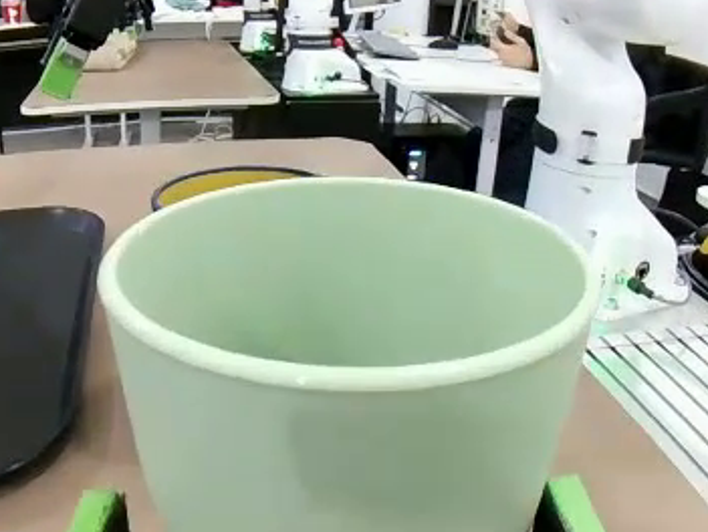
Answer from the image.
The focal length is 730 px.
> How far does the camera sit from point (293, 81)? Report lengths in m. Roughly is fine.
About 1.80 metres.
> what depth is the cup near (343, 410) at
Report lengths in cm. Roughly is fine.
About 8 centimetres.
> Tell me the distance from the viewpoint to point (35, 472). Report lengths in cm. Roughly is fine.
About 29 centimetres.
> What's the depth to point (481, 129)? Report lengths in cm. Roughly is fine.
About 229 centimetres.
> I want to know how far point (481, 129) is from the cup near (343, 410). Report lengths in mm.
About 2287 millimetres.
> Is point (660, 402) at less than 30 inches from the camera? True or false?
True.
